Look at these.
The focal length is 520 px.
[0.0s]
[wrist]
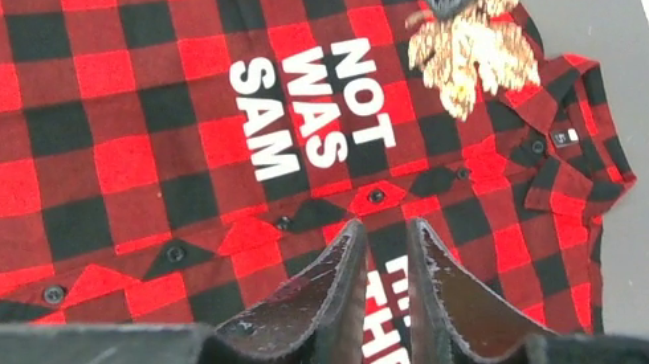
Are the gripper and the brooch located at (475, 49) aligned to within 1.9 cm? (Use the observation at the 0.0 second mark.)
No.
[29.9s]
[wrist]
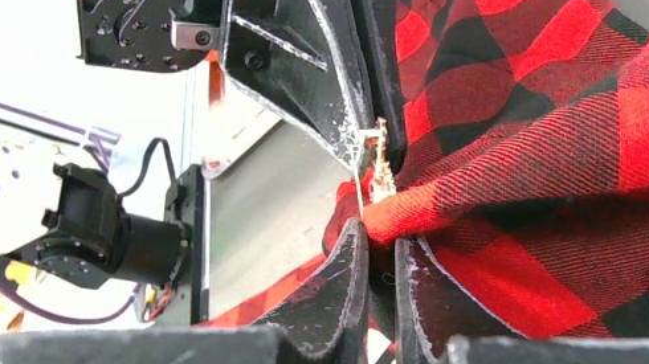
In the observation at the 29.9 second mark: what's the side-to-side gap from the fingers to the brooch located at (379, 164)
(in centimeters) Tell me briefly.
Should be 0.2 cm to the left.
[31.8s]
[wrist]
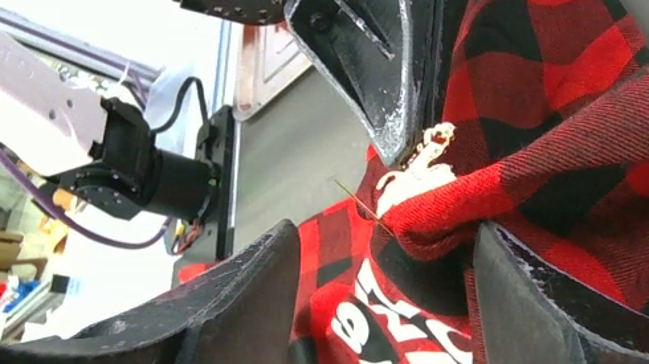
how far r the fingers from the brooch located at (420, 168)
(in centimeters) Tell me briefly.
2.0 cm from the fingertips.
